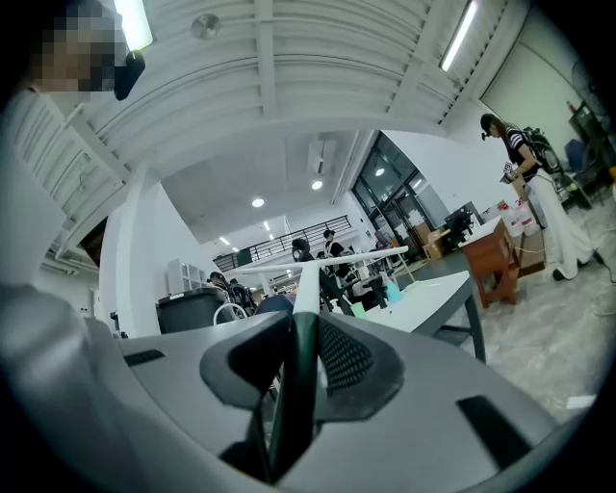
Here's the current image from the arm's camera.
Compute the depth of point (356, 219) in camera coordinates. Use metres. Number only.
6.291
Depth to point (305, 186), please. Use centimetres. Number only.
574.7
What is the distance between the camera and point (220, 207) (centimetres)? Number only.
497.7
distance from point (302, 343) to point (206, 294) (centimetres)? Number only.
122.9
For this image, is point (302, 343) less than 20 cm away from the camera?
Yes
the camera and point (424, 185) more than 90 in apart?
Yes
